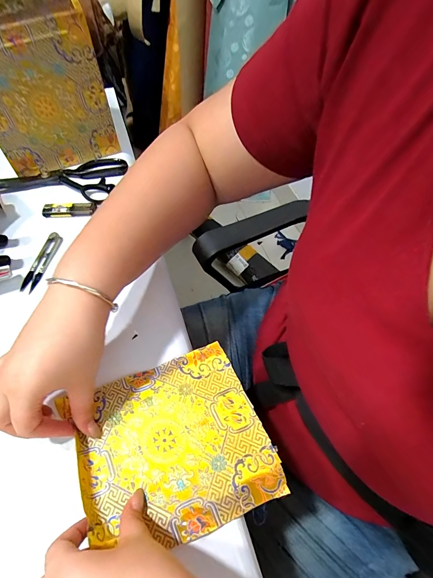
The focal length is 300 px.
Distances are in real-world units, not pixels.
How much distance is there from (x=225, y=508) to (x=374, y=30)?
0.352 metres

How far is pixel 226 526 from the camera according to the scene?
0.237m

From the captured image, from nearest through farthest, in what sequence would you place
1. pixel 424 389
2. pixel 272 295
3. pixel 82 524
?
1. pixel 424 389
2. pixel 82 524
3. pixel 272 295

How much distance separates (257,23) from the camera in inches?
44.40

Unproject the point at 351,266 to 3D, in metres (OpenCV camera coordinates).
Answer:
(0.091, -0.012, 0.222)

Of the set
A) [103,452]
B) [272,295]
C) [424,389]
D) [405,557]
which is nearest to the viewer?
[424,389]

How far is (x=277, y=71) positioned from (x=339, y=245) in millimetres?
147

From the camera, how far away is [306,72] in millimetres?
244

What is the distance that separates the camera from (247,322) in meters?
0.485

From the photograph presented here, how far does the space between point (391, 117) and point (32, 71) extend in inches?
17.82

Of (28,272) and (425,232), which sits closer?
(425,232)

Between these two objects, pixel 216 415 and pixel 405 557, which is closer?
pixel 216 415

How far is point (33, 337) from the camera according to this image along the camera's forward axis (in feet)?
0.753

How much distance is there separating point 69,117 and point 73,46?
0.295 ft

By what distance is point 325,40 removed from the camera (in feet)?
0.747

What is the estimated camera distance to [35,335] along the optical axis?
9.03 inches

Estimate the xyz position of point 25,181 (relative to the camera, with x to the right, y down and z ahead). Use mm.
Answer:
(-323, -174, 494)

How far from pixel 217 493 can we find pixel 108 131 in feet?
1.778

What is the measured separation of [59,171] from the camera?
494 millimetres

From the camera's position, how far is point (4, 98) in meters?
0.425

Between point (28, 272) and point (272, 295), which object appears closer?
point (28, 272)

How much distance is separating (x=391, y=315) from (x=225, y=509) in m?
0.206

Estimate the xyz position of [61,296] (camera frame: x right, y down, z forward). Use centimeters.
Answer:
(-13.1, 0.8, 23.8)
